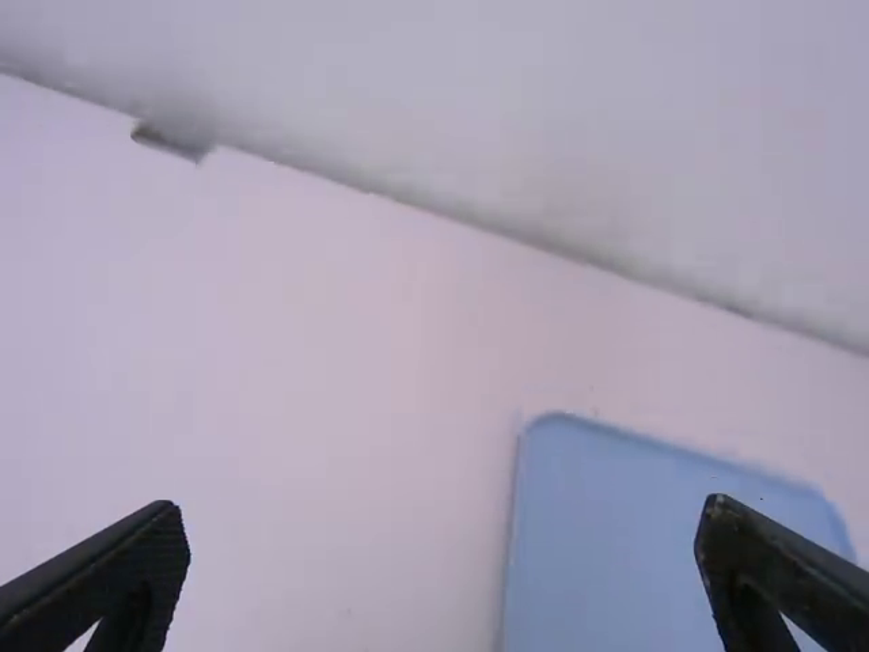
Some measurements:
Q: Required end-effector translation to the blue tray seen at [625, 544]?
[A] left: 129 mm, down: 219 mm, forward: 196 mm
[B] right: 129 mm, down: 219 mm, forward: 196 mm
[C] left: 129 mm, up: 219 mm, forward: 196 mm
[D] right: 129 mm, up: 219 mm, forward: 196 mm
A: B
